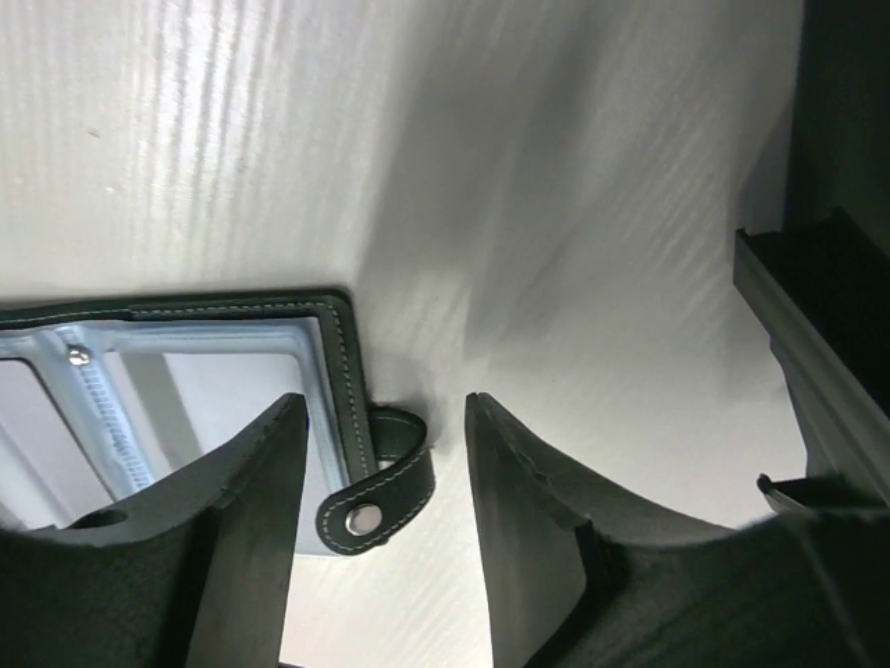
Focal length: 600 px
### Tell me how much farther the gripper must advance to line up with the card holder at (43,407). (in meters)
0.011

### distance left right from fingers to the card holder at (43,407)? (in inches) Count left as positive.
+3.9

